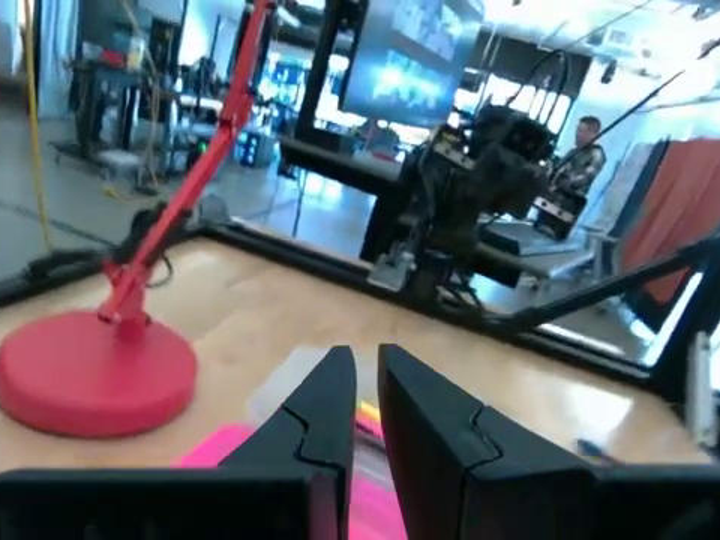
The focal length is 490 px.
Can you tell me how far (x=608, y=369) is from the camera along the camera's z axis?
2.456 feet

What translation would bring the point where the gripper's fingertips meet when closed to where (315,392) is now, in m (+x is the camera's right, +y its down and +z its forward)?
(-0.008, 0.000, -0.030)

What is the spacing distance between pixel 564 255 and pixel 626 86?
13.280ft

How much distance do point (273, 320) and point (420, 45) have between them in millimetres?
1116

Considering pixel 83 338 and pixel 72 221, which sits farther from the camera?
pixel 72 221

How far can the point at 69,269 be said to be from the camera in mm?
500

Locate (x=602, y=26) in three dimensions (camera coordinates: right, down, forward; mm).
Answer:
(2123, -2150, 4475)

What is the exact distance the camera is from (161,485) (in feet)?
0.11

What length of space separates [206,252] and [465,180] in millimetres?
408

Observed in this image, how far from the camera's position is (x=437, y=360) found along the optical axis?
0.62 metres

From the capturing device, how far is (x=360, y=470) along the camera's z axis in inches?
14.19

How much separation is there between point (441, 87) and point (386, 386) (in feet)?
5.56

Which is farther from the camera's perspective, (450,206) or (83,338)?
(450,206)

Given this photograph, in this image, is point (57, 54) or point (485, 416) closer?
point (485, 416)

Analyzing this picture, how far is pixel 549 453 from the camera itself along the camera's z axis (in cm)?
6.3

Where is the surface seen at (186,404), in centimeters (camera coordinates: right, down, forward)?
(-13.9, 10.8, 37.7)

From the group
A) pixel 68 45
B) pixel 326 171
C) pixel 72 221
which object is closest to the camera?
pixel 326 171

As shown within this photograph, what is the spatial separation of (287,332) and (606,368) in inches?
19.29

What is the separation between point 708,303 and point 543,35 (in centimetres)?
465.1

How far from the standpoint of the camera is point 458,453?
6.3 centimetres

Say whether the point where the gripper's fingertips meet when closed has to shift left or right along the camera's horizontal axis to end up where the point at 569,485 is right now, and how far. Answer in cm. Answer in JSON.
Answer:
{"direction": "right", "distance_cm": 1.7}

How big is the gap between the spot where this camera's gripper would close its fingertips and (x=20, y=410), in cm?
31.6

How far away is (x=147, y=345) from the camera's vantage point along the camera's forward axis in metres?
0.40

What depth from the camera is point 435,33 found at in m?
1.45

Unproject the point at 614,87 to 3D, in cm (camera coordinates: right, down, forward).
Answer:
(225.7, -162.8, 454.1)

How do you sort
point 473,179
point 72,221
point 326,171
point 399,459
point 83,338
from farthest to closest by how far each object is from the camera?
point 72,221, point 326,171, point 473,179, point 83,338, point 399,459

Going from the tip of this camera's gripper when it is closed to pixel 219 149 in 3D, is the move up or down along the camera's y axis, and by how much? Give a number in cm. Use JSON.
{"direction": "up", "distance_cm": 13.7}
